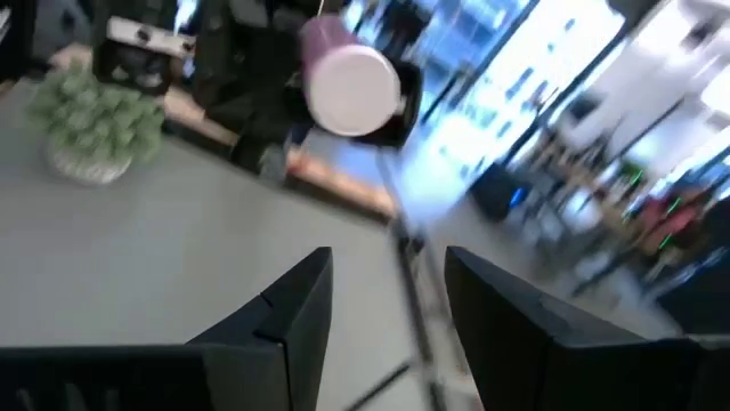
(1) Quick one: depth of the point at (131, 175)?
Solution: Maybe 54.3 cm.
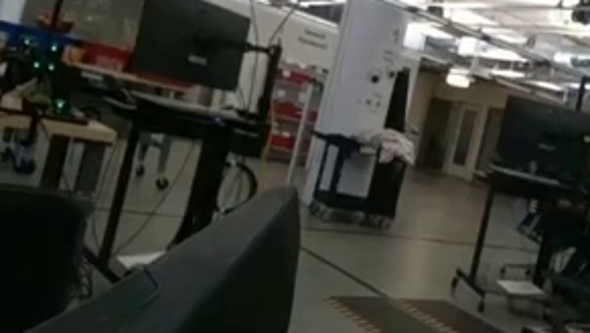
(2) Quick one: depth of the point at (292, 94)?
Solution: Maybe 485.1 cm.
